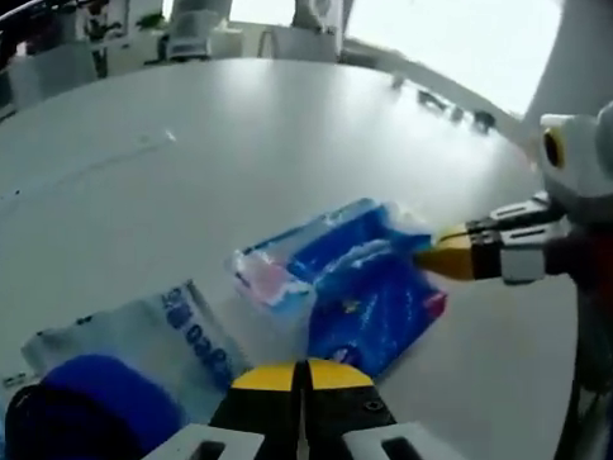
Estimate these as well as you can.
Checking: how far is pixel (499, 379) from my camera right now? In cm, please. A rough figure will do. 16 cm
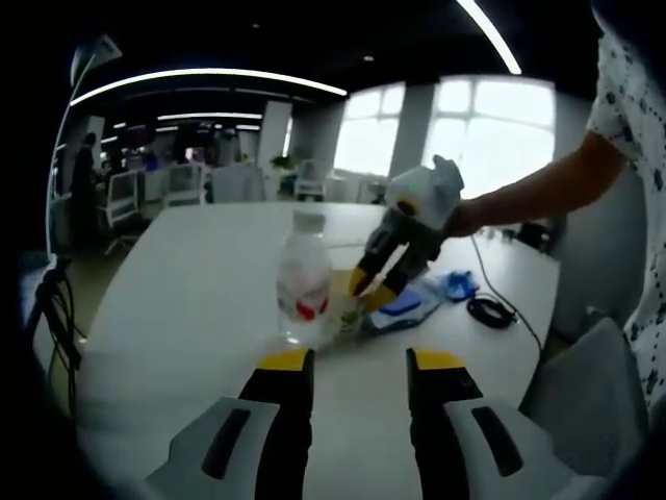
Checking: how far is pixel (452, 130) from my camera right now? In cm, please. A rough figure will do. 234 cm
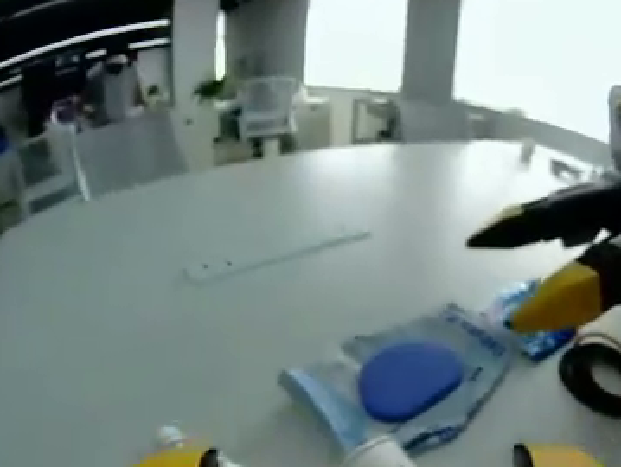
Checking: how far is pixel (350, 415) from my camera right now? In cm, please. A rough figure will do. 26 cm
